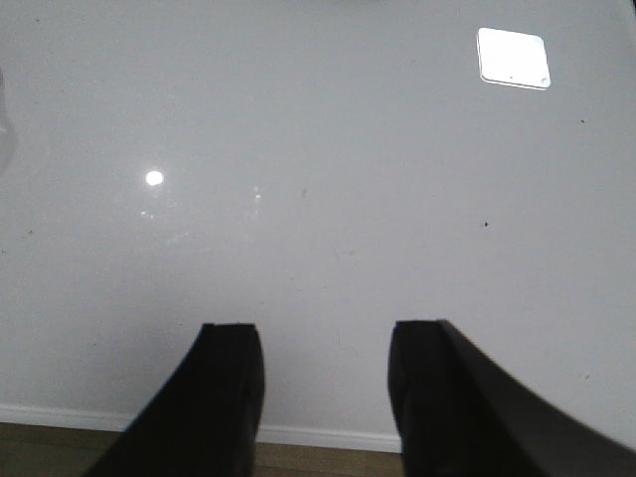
Say the depth of point <386, 135>.
A) 94 centimetres
B) 64 centimetres
C) 43 centimetres
D) 29 centimetres
Answer: C)
Say the depth of point <257, 449>.
A) 31 centimetres
B) 43 centimetres
Answer: A)
Say the depth of point <279, 364>.
A) 33 centimetres
B) 21 centimetres
C) 13 centimetres
D) 8 centimetres
Answer: A)
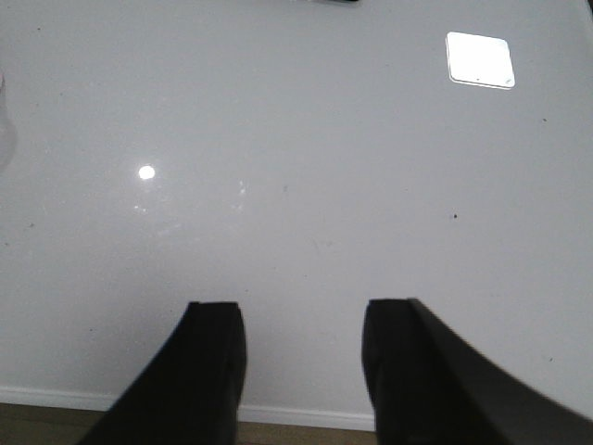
Say the depth of point <554, 294>.
A) 38 centimetres
B) 60 centimetres
Answer: A)
Say the depth of point <337, 271>.
A) 37 centimetres
B) 79 centimetres
Answer: A)
Say the depth of point <107, 332>.
A) 85 centimetres
B) 53 centimetres
C) 20 centimetres
D) 33 centimetres
Answer: D)
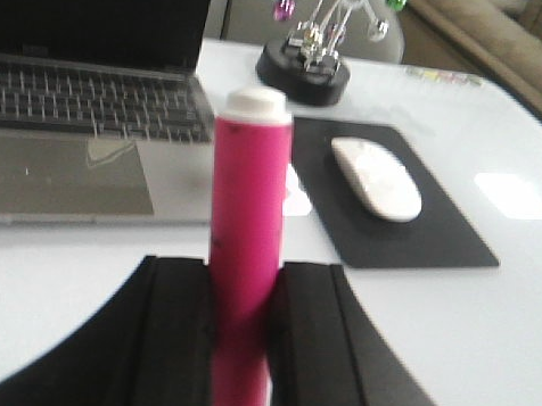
Say the depth of point <256, 404>.
A) 12 centimetres
B) 23 centimetres
C) 6 centimetres
Answer: A)
Say the depth of point <81, 312>.
A) 9 centimetres
B) 33 centimetres
C) 64 centimetres
D) 17 centimetres
Answer: B)
Say the depth of point <39, 321>.
A) 32 centimetres
B) 69 centimetres
Answer: A)
